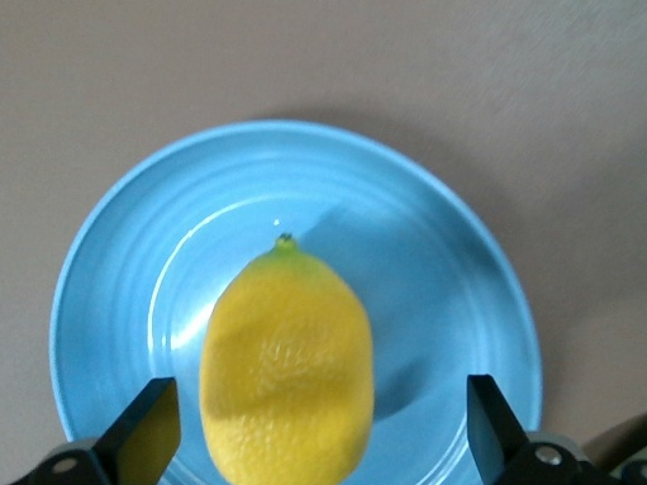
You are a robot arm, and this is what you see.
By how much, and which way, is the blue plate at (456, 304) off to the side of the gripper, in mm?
Right: 49 mm
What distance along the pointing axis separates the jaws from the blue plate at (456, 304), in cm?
About 2.6 cm
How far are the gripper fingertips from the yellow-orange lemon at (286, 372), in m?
About 0.025 m
